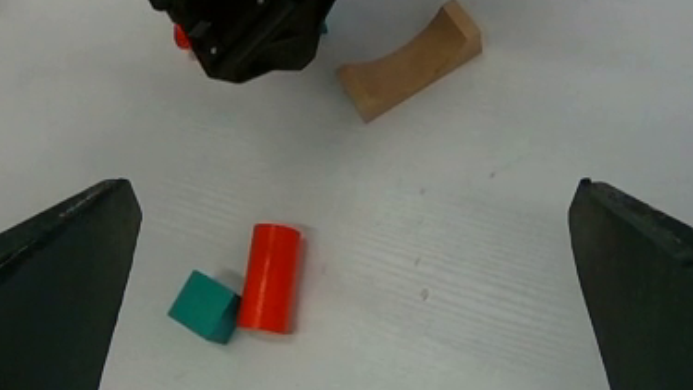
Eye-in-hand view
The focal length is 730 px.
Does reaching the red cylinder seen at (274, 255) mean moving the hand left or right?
Left
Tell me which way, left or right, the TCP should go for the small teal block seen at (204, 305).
Left
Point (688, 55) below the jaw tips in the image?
No
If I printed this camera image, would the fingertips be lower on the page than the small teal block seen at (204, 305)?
No
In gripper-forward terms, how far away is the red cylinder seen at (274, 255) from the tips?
88 mm
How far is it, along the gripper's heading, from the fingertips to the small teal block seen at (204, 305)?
67 mm
